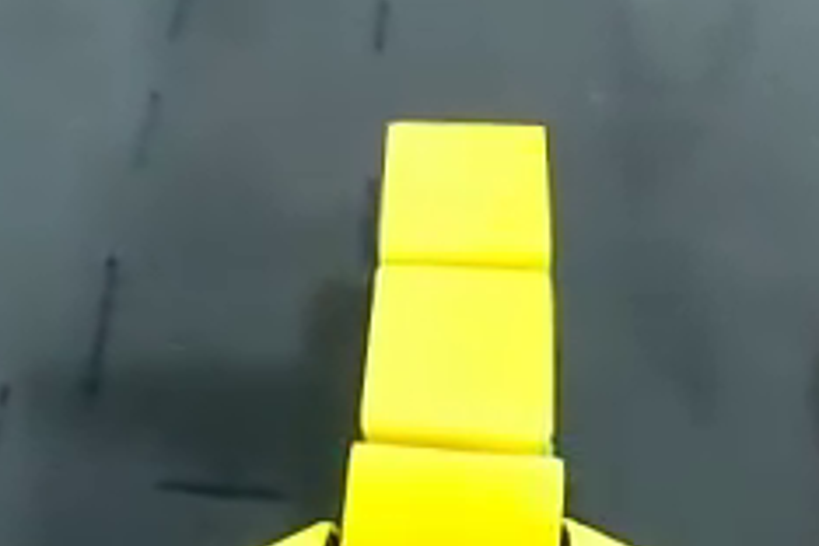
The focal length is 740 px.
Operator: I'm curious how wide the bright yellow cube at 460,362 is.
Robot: Approximately 0.031 m.
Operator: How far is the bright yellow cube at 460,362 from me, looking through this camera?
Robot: Approximately 0.117 m.
